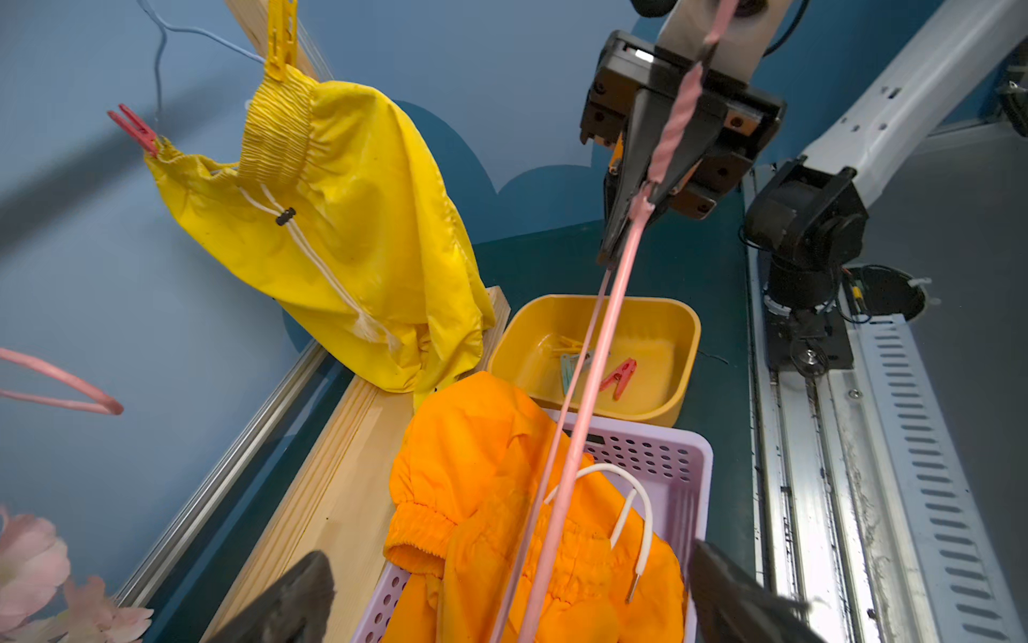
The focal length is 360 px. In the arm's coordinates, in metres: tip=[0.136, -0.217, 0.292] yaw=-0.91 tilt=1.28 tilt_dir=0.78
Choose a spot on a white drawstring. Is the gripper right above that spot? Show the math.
White drawstring: pixel (369, 329)
Going straight down, the gripper lands: below the image
Offset right in the image ≈ -0.254 m
Offset up in the image ≈ 0.329 m
Image right, in the arm's axes = (cos(yaw), sin(yaw)) = (cos(-0.91), sin(-0.91)) = (0.614, -0.790)
Image up, in the arm's axes = (-sin(yaw), cos(yaw)) = (0.790, 0.614)
Move = offset right × image right + offset up × image up = -0.254 × (0.614, -0.790) + 0.329 × (0.790, 0.614) = (0.104, 0.403) m
Target = tip + move = (0.136, -0.217) + (0.104, 0.403) = (0.240, 0.186) m
Length of the move = √(0.104² + 0.403²) = 0.416 m
Lined up (within 0.02 m)? 0.416 ≥ 0.02, so no
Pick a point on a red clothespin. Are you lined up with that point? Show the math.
Red clothespin: pixel (622, 373)
Going straight down, the gripper lands: below the image
Offset right in the image ≈ 0.046 m
Offset up in the image ≈ 0.266 m
Image right, in the arm's axes = (cos(yaw), sin(yaw)) = (cos(-0.91), sin(-0.91)) = (0.614, -0.790)
Image up, in the arm's axes = (-sin(yaw), cos(yaw)) = (0.790, 0.614)
Move = offset right × image right + offset up × image up = 0.046 × (0.614, -0.790) + 0.266 × (0.790, 0.614) = (0.238, 0.127) m
Target = tip + move = (0.136, -0.217) + (0.238, 0.127) = (0.374, -0.090) m
Length of the move = √(0.238² + 0.127²) = 0.270 m
Lined up (within 0.02 m)? 0.270 ≥ 0.02, so no
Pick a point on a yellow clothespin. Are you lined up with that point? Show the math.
Yellow clothespin: pixel (280, 57)
Going straight down, the gripper lands: below the image
Offset right in the image ≈ -0.147 m
Offset up in the image ≈ 0.329 m
Image right, in the arm's axes = (cos(yaw), sin(yaw)) = (cos(-0.91), sin(-0.91)) = (0.614, -0.790)
Image up, in the arm's axes = (-sin(yaw), cos(yaw)) = (0.790, 0.614)
Move = offset right × image right + offset up × image up = -0.147 × (0.614, -0.790) + 0.329 × (0.790, 0.614) = (0.170, 0.318) m
Target = tip + move = (0.136, -0.217) + (0.170, 0.318) = (0.306, 0.101) m
Length of the move = √(0.170² + 0.318²) = 0.361 m
Lined up (within 0.02 m)? 0.361 ≥ 0.02, so no
